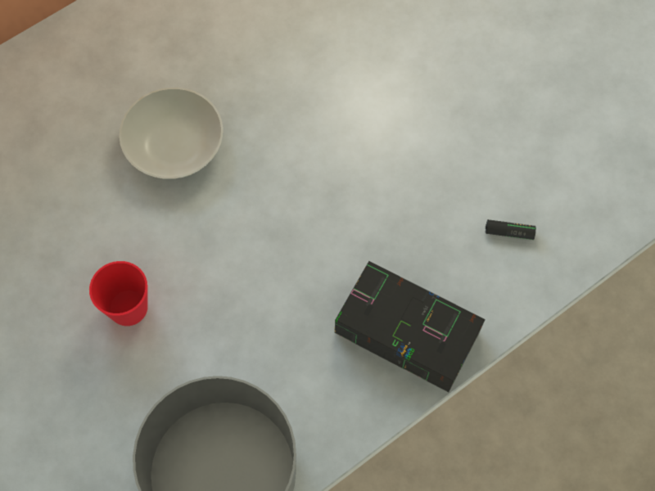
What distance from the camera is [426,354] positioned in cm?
140.7

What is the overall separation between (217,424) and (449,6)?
0.758 metres

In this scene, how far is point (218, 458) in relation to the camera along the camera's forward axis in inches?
55.35

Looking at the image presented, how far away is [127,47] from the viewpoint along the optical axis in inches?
65.24

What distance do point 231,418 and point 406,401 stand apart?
0.782 ft

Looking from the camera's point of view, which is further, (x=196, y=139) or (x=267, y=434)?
(x=196, y=139)

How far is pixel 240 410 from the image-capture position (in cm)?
143.1

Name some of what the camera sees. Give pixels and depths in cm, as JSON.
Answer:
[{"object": "bowl", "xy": [171, 132], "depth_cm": 159.5}, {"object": "box", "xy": [408, 326], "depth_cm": 142.2}]

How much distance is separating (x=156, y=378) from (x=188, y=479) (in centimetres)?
14.7

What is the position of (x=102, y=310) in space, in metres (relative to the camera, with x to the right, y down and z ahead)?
(-0.298, 0.086, 1.405)

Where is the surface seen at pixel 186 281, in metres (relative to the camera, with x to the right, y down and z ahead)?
(-0.201, 0.051, 1.507)

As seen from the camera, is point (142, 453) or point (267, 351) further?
point (267, 351)

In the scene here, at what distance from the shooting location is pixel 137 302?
1490mm

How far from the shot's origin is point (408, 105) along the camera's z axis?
1.619 metres

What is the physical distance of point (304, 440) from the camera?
142.0 cm

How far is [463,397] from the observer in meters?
2.389

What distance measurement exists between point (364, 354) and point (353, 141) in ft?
1.093

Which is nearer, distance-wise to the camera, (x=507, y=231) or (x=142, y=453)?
(x=142, y=453)
